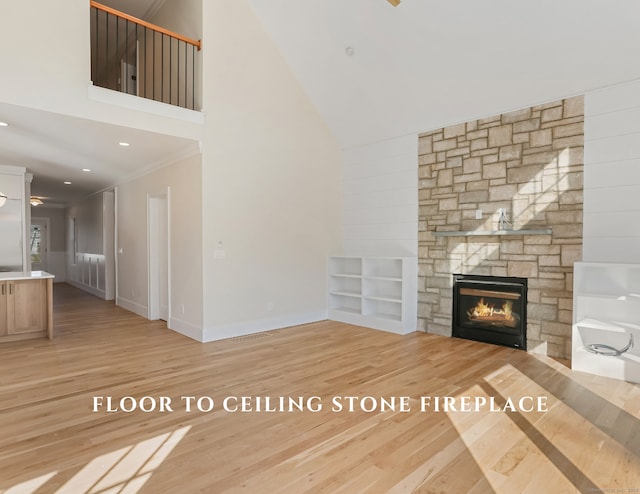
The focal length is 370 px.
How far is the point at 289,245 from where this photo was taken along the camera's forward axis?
598cm

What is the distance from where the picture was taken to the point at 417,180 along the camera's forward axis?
576 centimetres

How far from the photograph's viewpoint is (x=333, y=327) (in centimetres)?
589

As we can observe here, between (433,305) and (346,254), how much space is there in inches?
74.2

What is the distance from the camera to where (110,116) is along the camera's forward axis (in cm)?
407

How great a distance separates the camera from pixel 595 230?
13.6 ft

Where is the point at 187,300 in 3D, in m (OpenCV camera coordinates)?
(-1.88, 0.76, 5.27)

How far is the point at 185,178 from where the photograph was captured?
5.25 m

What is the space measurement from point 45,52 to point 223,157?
2.12 metres

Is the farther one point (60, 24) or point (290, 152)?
point (290, 152)

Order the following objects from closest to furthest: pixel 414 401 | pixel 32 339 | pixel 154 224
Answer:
pixel 414 401, pixel 32 339, pixel 154 224

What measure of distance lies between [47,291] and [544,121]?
22.4 feet

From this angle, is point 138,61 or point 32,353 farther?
point 138,61

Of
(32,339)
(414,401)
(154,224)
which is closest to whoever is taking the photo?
(414,401)

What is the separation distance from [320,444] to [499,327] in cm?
342

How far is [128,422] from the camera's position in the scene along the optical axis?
2.70 m

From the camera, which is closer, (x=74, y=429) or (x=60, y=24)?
(x=74, y=429)

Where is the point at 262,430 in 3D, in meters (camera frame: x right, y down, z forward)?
(-0.40, 1.28, 2.60)

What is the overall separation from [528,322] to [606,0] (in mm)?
3435

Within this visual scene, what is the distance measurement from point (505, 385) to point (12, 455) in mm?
3796

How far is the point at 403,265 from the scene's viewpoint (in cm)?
557

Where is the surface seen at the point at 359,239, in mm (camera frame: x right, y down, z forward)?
(702, -133, 6605)

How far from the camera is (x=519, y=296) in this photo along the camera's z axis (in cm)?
472
